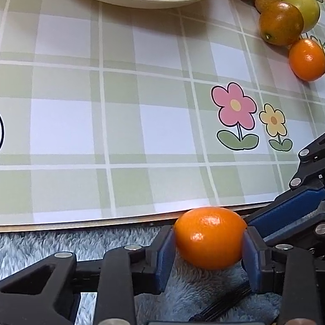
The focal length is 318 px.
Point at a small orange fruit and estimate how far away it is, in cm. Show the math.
Pixel: (209, 236)
Opposite edges: (203, 269), (213, 206)
Span in the image = √((213 - 203)² + (269 - 206)²) = 64 px
True span ≈ 3.3 cm
Depth = focal length × true span / span in the image = 318 × 3.3 / 64 = 16.4 cm
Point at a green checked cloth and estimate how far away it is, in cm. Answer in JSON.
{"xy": [77, 109], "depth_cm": 16.3}
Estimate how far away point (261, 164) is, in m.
0.229
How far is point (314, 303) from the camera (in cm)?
6.7
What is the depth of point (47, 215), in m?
0.138
